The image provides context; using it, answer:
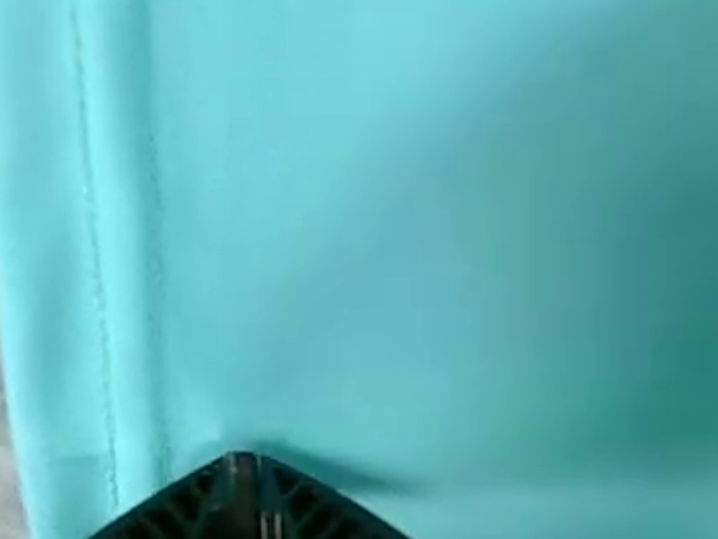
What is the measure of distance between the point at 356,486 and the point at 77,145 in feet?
0.201

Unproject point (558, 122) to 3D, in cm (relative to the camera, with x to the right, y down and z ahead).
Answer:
(2.3, -1.7, 11.1)

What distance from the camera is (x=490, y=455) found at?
0.430 ft

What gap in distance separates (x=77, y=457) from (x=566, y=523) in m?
0.071

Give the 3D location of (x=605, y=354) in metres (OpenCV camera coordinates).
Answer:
(0.032, 0.011, 0.125)

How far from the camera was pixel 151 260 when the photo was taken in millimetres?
116

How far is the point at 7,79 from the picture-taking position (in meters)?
0.105

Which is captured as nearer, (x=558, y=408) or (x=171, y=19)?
(x=171, y=19)

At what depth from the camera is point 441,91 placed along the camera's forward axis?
10.8cm

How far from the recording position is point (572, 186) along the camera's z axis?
11.5cm

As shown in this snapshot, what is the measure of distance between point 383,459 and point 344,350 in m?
0.019

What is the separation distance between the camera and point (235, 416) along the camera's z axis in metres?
0.128

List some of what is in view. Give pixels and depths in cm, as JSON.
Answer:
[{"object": "teal shirt", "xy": [525, 198], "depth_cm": 11.5}]

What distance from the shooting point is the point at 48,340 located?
121 millimetres

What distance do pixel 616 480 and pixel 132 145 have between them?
0.080 metres

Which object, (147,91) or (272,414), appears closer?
(147,91)

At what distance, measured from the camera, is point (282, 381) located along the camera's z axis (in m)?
0.125
